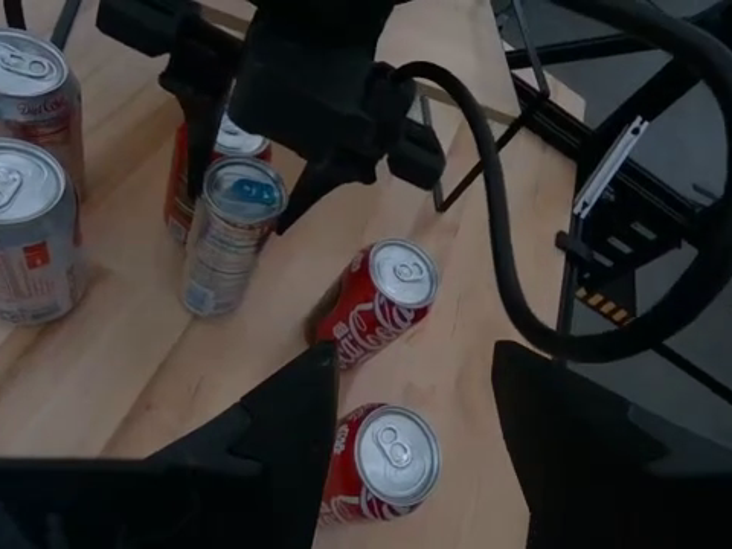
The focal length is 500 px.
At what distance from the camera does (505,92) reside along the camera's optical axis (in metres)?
0.46

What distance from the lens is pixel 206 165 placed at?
0.29m

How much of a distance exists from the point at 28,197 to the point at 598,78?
3296mm

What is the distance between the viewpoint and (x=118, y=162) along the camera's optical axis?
16.72 inches

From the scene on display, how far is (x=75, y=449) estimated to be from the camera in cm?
31.6

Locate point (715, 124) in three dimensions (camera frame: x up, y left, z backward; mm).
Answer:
(1105, -2574, -3563)

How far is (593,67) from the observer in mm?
2984

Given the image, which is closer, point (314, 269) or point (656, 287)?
point (314, 269)

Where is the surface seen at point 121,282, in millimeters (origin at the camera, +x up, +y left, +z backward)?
(-6, 186, -377)

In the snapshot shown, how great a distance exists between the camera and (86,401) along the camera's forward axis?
0.33 m

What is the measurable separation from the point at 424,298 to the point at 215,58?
7.49 inches

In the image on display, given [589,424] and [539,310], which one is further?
[539,310]

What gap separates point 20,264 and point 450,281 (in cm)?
37.4

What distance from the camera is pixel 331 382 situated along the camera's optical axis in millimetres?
92

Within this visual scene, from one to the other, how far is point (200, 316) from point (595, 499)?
36.2 cm

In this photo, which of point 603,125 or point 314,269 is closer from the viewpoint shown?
point 314,269

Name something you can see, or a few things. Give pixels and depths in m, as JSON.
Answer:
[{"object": "blue-tab can", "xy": [231, 229], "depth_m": 0.291}]

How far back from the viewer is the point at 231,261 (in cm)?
31.7
